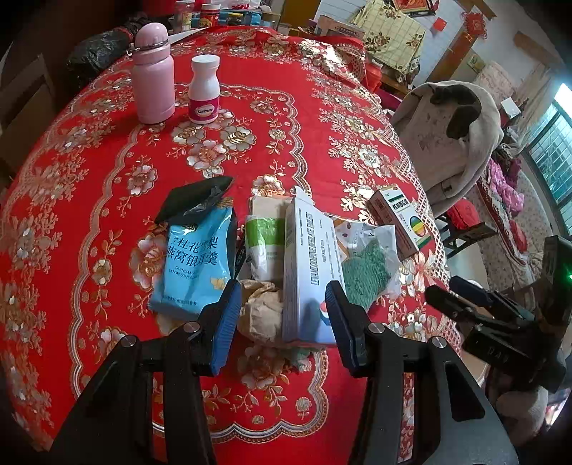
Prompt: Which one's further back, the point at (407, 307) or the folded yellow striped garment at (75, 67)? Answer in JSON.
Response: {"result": null}

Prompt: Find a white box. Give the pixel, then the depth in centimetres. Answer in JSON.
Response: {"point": [309, 271], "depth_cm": 14.1}

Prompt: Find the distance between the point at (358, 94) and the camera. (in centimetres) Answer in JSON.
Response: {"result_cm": 51.8}

